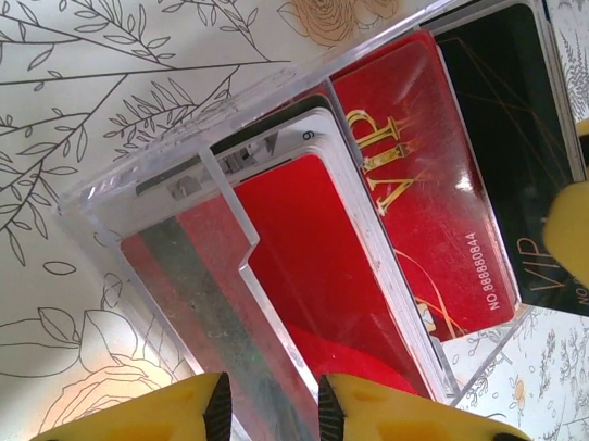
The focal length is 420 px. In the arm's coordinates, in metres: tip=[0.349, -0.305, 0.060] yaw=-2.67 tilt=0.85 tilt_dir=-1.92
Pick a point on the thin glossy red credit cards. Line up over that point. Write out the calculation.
Thin glossy red credit cards: pixel (352, 259)
Spot straight below the gripper: (203, 368)
Offset right in the image ~ 0.014 m
Offset up in the image ~ 0.030 m
Image right, in the arm's axes = (cos(yaw), sin(yaw)) = (cos(-2.67), sin(-2.67)) = (-0.891, -0.454)
Image up, in the arm's axes = (-sin(yaw), cos(yaw)) = (0.454, -0.891)
Move = offset right * image right + offset up * image up = 0.014 * (-0.891, -0.454) + 0.030 * (0.454, -0.891) = (0.001, -0.033) m
New position = tip + move = (0.349, -0.305) + (0.001, -0.033) = (0.350, -0.338) m
Distance to move = sqrt(0.001**2 + (-0.033)**2) = 0.033 m
Already lined up (within 0.02 m)? 0.033 >= 0.02, so no
